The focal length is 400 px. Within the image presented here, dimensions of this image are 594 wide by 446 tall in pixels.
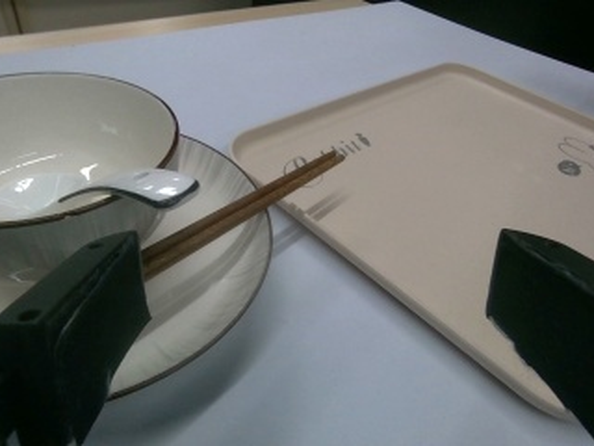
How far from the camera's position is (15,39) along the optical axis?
0.438 m

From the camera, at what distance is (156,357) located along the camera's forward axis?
0.544ft

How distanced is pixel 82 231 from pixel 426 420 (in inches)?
6.38

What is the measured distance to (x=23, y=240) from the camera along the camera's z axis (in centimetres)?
12.9

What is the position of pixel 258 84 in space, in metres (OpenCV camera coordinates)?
(-0.038, -0.136, 0.394)

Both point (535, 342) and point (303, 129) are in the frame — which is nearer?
point (535, 342)

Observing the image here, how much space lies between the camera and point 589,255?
0.937ft

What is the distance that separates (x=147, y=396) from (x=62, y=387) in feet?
0.382

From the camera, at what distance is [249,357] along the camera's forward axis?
0.605ft

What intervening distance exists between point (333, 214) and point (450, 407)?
12.9 centimetres

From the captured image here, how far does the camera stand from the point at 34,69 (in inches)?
13.44

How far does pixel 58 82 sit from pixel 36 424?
0.639ft

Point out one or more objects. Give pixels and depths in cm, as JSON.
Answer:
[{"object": "white spoon", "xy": [112, 186], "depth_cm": 13.3}, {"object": "chopsticks", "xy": [253, 205], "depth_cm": 20.6}]

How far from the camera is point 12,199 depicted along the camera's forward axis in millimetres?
188

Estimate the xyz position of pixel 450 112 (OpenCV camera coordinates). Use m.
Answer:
(0.154, -0.112, 0.414)

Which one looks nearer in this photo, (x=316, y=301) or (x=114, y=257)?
(x=114, y=257)

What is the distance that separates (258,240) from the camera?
0.667 ft

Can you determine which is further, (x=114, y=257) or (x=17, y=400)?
(x=114, y=257)
